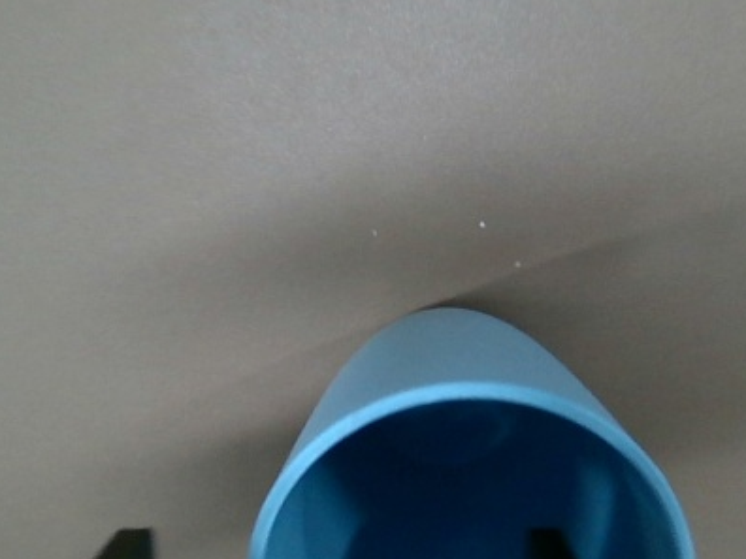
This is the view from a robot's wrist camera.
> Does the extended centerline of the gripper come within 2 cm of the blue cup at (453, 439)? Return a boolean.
False
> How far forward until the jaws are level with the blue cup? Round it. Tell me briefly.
7 cm.
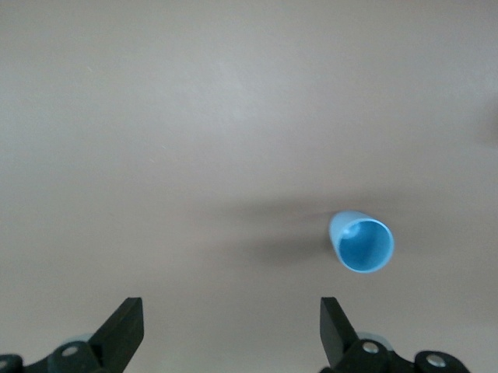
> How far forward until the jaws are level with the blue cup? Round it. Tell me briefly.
34 cm.
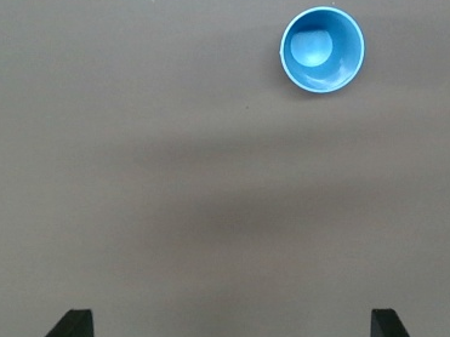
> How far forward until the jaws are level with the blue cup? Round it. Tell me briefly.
38 cm.
